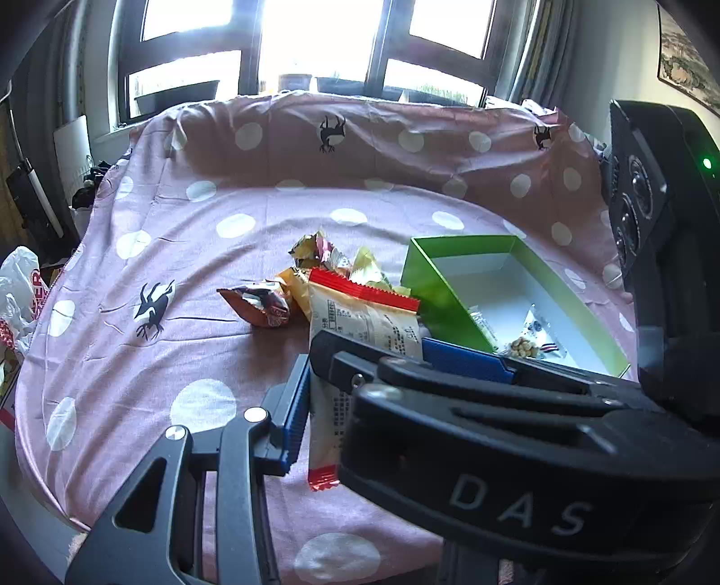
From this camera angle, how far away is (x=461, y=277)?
1.257 ft

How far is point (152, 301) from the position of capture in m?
0.277

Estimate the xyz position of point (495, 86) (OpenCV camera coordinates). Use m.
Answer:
(0.737, -1.137, 1.055)

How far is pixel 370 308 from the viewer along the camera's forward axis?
0.131m

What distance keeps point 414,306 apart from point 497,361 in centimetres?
5.8

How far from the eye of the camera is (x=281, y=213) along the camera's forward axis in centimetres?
45.4

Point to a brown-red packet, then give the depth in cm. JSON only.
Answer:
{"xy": [261, 306], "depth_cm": 24.5}

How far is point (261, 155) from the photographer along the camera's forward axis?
21.29 inches

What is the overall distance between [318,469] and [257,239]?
0.365m

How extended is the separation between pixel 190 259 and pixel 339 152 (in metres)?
0.408

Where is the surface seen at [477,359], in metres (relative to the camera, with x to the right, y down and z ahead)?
(0.057, 0.032, 0.124)

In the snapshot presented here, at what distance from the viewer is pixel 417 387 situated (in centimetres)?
6.1

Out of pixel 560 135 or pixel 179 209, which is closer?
pixel 179 209

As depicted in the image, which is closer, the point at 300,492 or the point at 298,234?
the point at 300,492

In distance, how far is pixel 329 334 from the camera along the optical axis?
0.319 feet

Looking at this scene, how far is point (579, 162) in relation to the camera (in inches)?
21.66

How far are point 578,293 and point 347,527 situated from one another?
57.2 centimetres

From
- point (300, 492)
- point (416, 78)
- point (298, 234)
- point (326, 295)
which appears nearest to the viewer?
point (326, 295)
